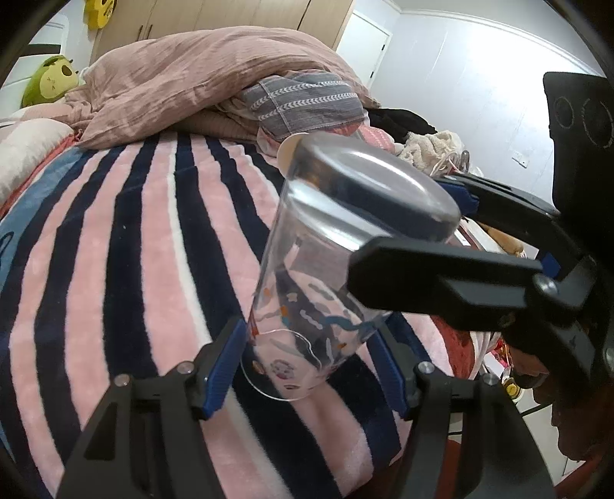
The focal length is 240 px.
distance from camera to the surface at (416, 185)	6.4 cm
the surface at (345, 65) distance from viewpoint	62.4 cm
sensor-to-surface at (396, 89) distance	219.6 cm
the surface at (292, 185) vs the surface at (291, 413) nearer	the surface at (292, 185)
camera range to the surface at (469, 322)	4.1 cm
